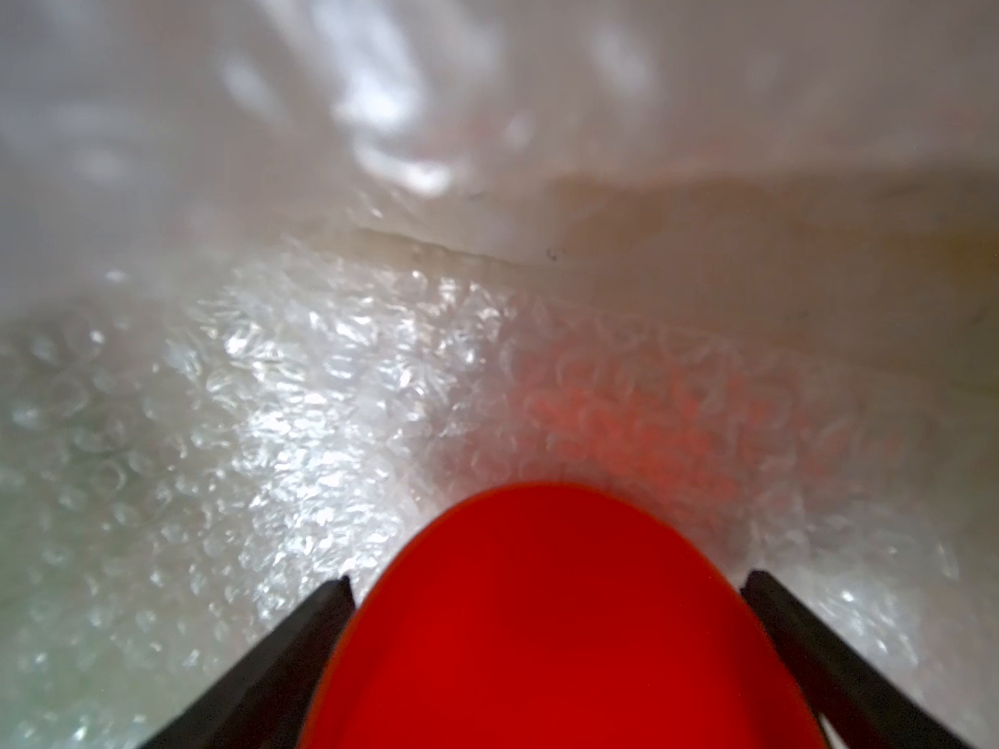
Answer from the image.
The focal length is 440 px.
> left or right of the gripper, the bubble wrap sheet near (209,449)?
Looks like left.
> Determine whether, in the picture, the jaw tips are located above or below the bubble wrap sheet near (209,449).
The jaw tips appear below the bubble wrap sheet near (209,449) in the picture.
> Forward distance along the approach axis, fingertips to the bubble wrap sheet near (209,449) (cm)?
The bubble wrap sheet near (209,449) is 2.9 cm ahead.
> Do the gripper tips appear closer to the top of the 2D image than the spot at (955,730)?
Yes.
